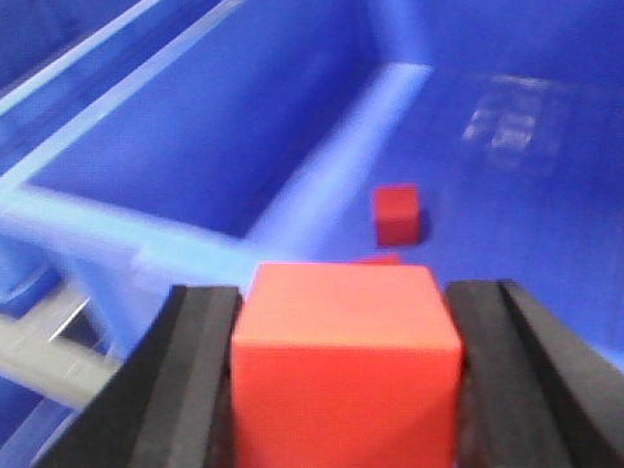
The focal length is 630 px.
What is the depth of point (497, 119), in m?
0.64
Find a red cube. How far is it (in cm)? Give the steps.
Location: (340, 330)
Opposite edges: (231, 371), (460, 371)
Apparent span = 460 - 231 = 229 px
Physical span ≈ 3.3 cm
Depth = focal length · physical span / apparent span = 630 · 3.3 / 229 = 9.1 cm
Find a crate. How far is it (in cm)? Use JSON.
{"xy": [506, 21], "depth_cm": 66.6}
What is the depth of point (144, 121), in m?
0.45
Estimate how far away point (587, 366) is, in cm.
8.2
